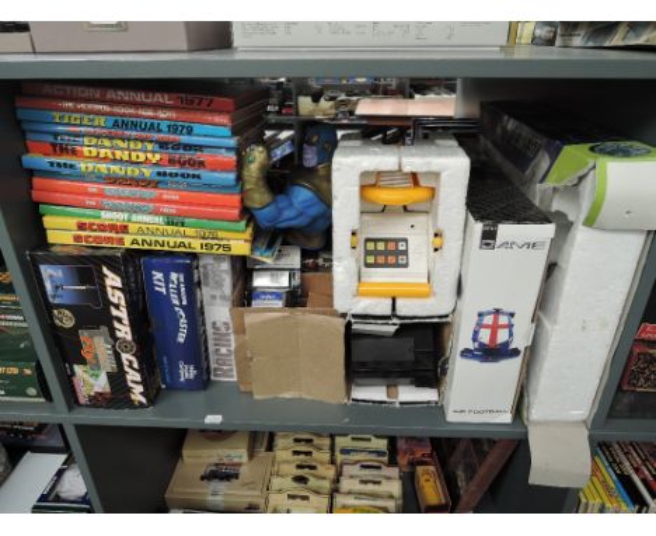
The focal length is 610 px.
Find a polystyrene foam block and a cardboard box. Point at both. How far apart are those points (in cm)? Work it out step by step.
Polystyrene foam block: at (575, 302), depth ~ 70.1 cm
Cardboard box: at (365, 35), depth ~ 67.0 cm
Difference in the image plane ~ 38.0 cm
Depth difference = 70.1 - 67.0 = 3.1 cm
Total distance = sqrt(difference in the image plane**2 + depth difference**2) = sqrt(38.0**2 + 3.1**2) = 38.1 cm
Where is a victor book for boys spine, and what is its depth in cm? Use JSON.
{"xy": [139, 110], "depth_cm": 72.6}
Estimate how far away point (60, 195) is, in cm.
76.8
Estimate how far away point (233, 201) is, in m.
0.753
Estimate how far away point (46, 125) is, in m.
0.741
